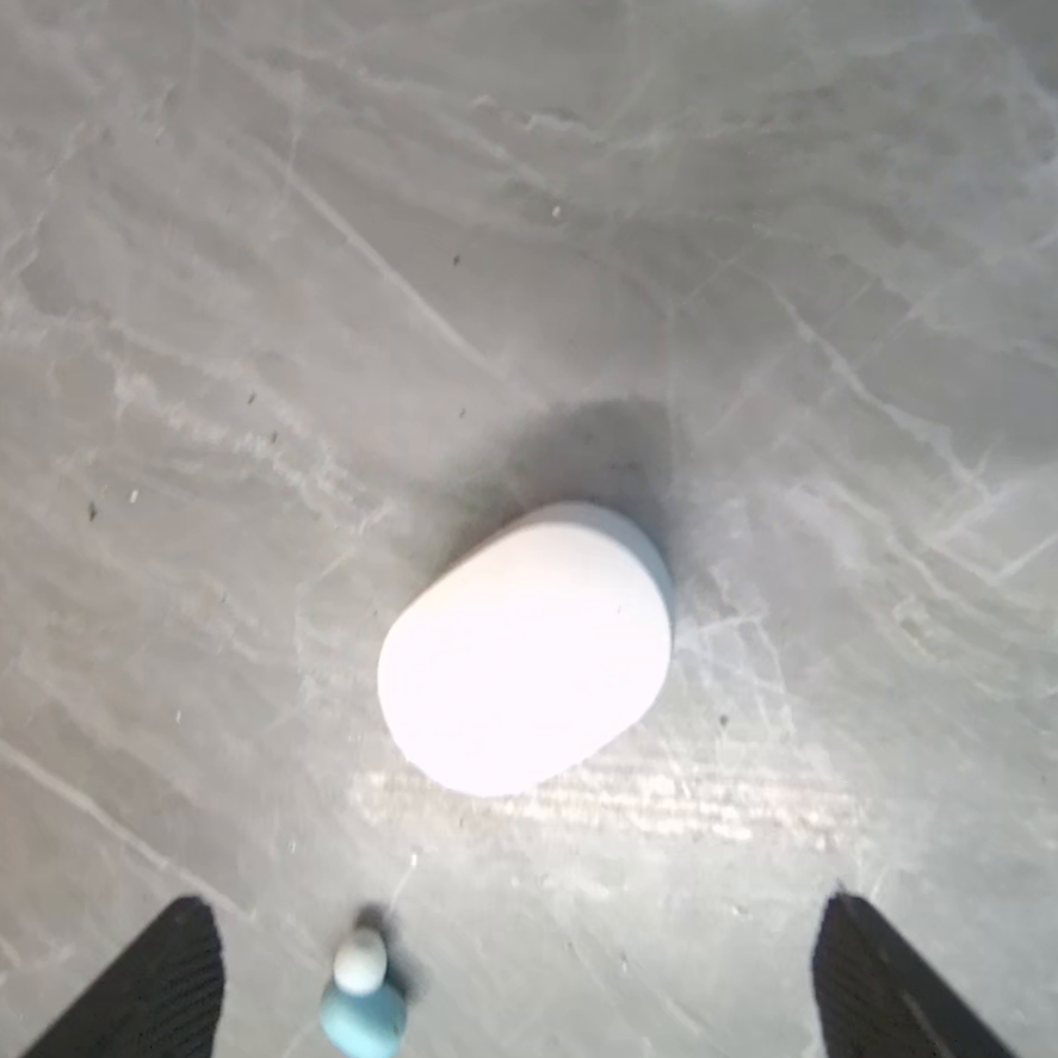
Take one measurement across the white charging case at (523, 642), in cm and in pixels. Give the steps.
True size ≈ 4.1 cm
Endpoints: (463, 557), (600, 750)
Apparent size = √((600 − 463)² + (750 − 557)²) = 237 px
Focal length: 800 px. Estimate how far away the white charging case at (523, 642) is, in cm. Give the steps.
Depth = focal length × true size ÷ apparent size = 800 × 4.1 ÷ 237 = 13.8 cm
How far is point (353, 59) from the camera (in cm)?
15.8
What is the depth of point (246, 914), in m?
0.20
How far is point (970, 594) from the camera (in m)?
0.15
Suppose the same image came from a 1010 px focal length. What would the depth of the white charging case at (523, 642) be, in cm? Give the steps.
Depth = focal length × true size ÷ apparent size = 1010 × 4.1 ÷ 237 = 17.5 cm
